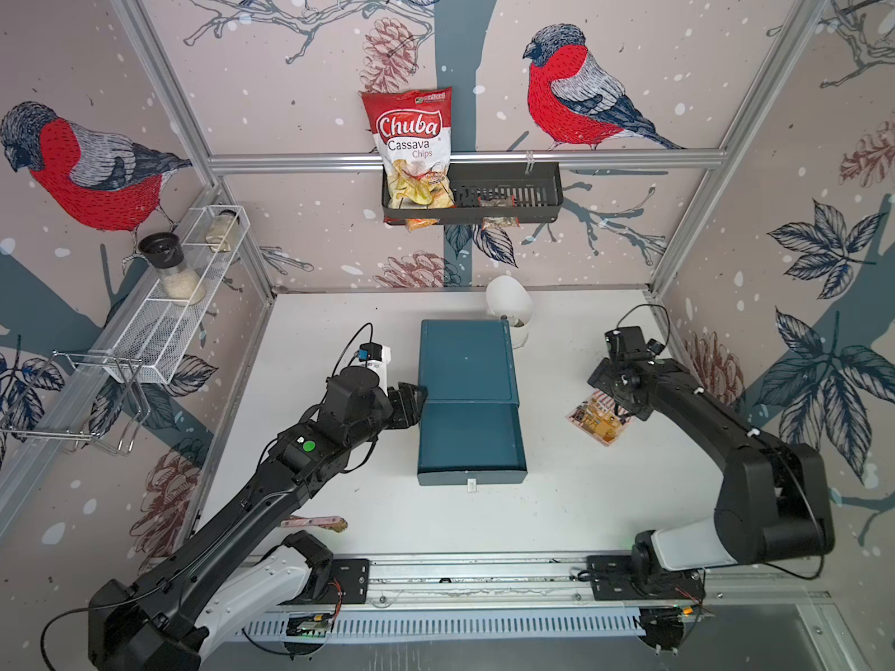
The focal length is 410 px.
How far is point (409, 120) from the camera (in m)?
0.821
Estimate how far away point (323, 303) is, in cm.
122.7
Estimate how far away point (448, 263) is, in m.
1.223
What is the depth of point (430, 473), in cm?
66.8
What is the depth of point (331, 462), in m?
0.523
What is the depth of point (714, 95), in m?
0.866
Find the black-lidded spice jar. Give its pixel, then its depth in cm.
(179, 284), 74.1 cm
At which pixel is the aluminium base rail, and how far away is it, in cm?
(537, 574), 75.7 cm
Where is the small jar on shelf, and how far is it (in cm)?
(220, 237), 84.3 cm
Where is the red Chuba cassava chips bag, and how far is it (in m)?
(412, 130), 0.824 m
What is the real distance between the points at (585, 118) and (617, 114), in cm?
6.8
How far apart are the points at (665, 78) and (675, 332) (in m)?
0.665
